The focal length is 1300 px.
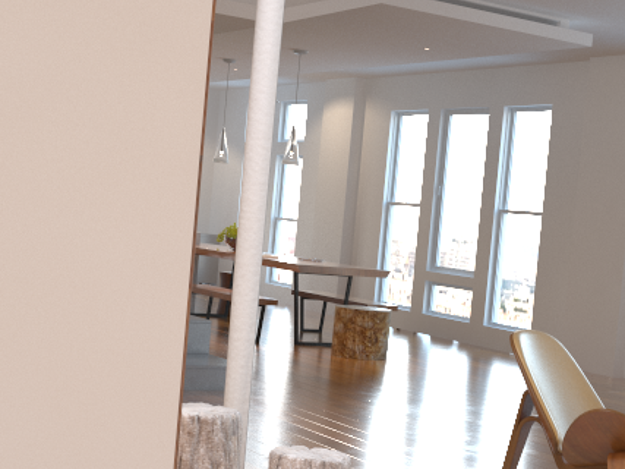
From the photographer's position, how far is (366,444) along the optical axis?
6.47 m

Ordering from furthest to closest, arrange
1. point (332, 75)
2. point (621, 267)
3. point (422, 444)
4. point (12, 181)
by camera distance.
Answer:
point (332, 75)
point (621, 267)
point (422, 444)
point (12, 181)

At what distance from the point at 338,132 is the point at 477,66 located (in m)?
2.73

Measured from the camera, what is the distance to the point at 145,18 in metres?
1.38

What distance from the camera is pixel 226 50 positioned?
39.3 ft

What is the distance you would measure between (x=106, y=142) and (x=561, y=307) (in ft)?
34.2

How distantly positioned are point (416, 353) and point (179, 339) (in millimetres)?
9924

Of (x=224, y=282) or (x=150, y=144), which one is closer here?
(x=150, y=144)

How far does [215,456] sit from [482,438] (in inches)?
111

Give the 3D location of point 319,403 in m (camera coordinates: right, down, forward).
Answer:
(0.05, 1.01, 7.77)

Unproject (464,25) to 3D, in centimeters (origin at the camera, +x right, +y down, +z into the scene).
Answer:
(106, -145, 903)

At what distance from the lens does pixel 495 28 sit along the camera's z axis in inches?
355

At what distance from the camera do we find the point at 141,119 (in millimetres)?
1385

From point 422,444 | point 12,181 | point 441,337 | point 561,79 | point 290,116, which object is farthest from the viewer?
point 290,116

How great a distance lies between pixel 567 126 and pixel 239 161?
678 centimetres

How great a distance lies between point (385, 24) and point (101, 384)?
8190 mm

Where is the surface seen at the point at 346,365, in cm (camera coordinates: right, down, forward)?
(26, 100, 990)

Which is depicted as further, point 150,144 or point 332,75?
point 332,75

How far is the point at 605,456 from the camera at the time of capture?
4706mm

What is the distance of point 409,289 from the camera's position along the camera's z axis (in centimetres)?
1383

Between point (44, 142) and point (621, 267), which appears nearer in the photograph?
point (44, 142)

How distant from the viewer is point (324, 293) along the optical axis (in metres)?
12.4

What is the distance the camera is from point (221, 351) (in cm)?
1022
